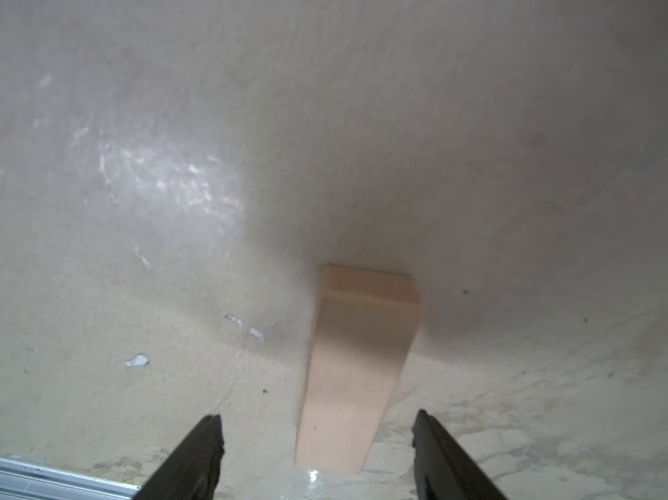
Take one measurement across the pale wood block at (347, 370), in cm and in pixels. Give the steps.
Physical size ≈ 2.9 cm
Opposite edges: (308, 364), (398, 378)
Size in pixels = √((398 - 308)² + (378 - 364)²) = 91 px
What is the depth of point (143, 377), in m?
0.126
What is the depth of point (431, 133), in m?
0.073
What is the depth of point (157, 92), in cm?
7.1
